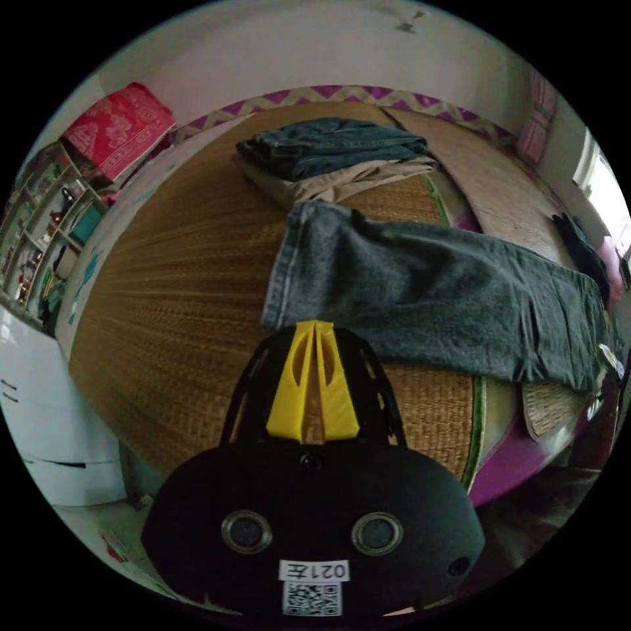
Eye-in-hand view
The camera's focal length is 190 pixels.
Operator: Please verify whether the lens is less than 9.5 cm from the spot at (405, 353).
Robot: no
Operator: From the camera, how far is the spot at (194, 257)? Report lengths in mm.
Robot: 287 mm
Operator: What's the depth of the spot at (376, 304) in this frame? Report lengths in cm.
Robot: 21.5 cm
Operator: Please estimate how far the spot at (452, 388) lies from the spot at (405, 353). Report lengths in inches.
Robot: 2.9 in
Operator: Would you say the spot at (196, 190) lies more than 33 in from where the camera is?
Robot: no
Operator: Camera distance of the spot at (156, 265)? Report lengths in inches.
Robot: 11.9 in
